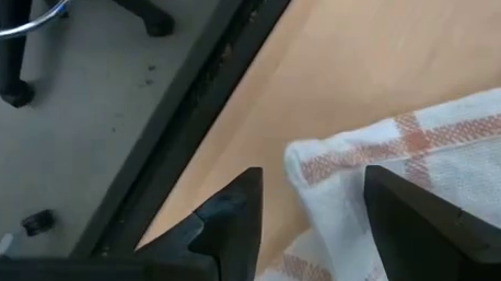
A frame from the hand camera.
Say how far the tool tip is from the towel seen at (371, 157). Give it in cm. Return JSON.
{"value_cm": 1.9}

